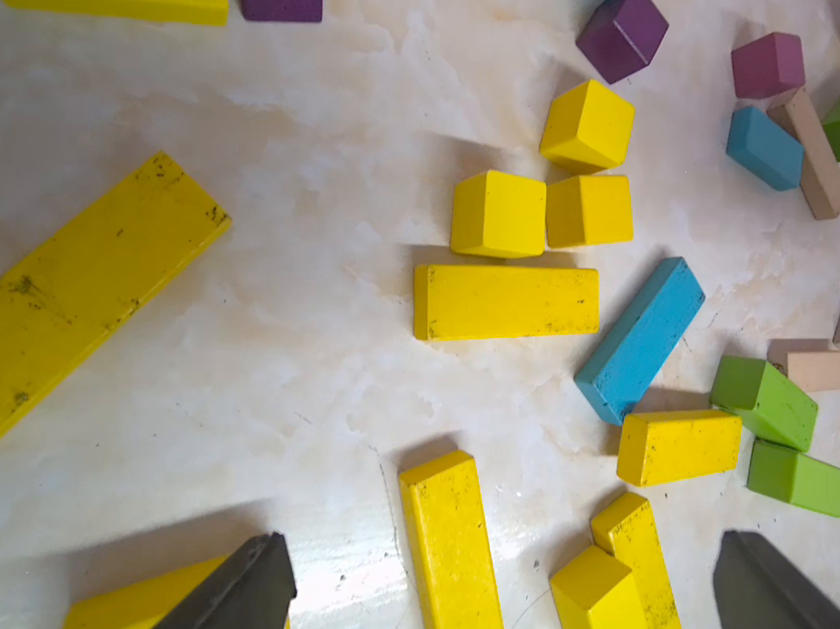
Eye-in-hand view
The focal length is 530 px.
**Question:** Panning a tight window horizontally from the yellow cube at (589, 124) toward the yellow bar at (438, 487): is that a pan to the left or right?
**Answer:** Left

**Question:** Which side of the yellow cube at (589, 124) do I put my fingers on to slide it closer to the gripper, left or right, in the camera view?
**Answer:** Right

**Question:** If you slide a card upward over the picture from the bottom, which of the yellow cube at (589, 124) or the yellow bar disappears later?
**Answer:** The yellow cube

